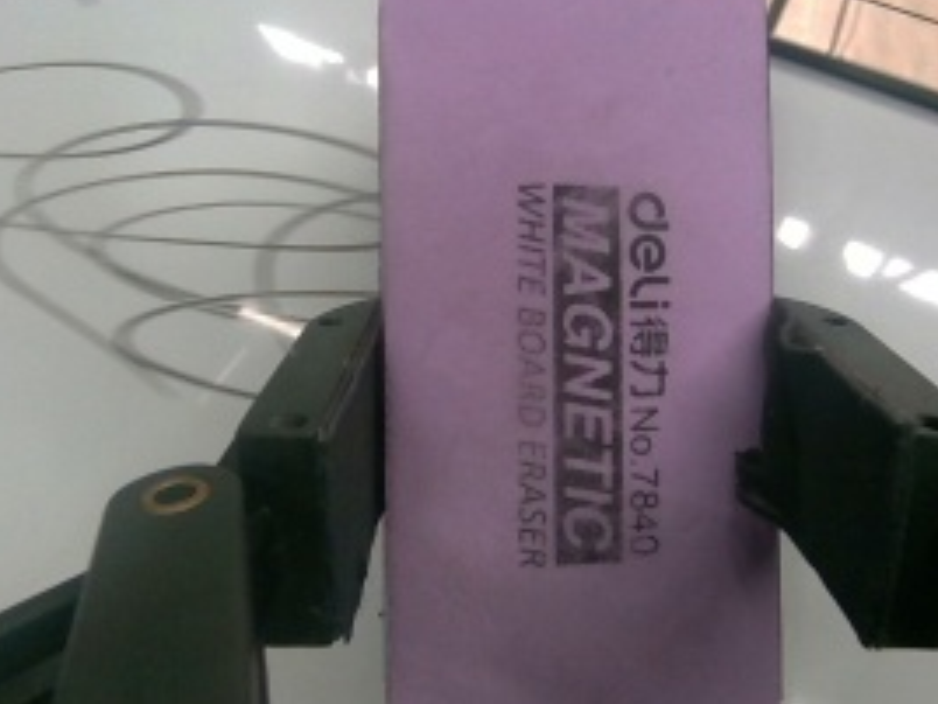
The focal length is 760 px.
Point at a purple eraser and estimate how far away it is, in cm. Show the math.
Location: (582, 607)
Opposite edges: (387, 331), (761, 327)
Size in pixels = sqrt((761 - 387)^2 + (331 - 327)^2) = 374 px
Physical size ≈ 4.5 cm
Distance = focal length * physical size / size in pixels = 760 * 4.5 / 374 = 9.1 cm
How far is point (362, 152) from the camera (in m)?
0.135
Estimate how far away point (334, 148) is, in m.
0.136
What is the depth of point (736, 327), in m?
0.092
